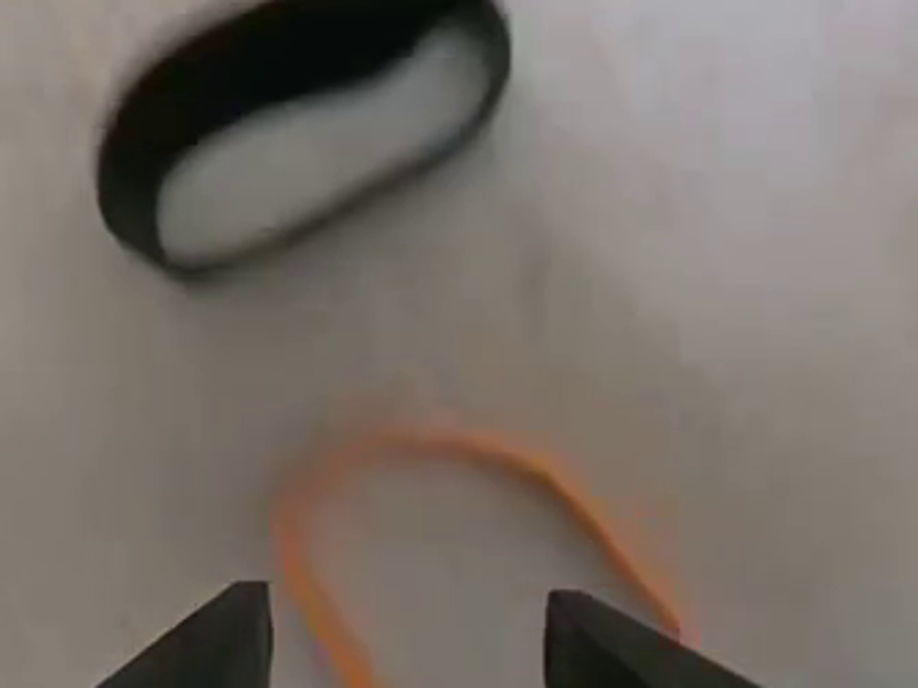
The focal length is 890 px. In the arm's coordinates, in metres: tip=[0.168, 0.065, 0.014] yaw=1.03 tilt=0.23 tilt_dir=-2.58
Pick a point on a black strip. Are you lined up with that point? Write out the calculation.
Black strip: at (319, 39)
Where the gripper would land: (435, 556)
Gap right in the picture ≈ -0.015 m
Gap up in the picture ≈ 0.070 m
Picture right, in the arm's axes = (cos(yaw), sin(yaw)) = (cos(1.03), sin(1.03)) = (0.515, 0.857)
Picture up, in the arm's axes = (-sin(yaw), cos(yaw)) = (-0.857, 0.515)
Move = gap right * picture right + gap up * picture up = -0.015 * (0.515, 0.857) + 0.070 * (-0.857, 0.515) = (-0.068, 0.023) m
Goal = tip + move = (0.168, 0.065) + (-0.068, 0.023) = (0.100, 0.088) m
Length of the move = sqrt((-0.068)^2 + 0.023^2) = 0.072 m
Lined up (within 0.02 m)? 0.072 >= 0.02, so no
